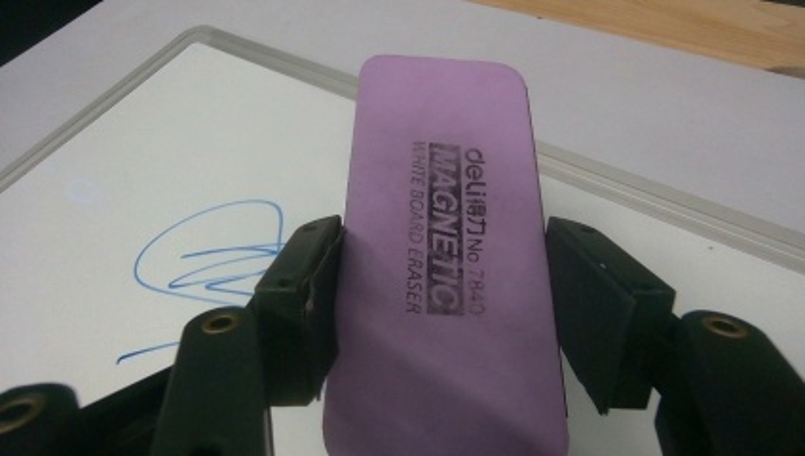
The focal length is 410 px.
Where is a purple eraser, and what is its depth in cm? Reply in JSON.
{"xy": [445, 388], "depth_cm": 8.2}
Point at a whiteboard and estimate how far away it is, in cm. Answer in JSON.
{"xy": [171, 187], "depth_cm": 23.8}
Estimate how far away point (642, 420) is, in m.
0.141
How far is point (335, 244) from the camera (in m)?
0.090
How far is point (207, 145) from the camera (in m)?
0.251
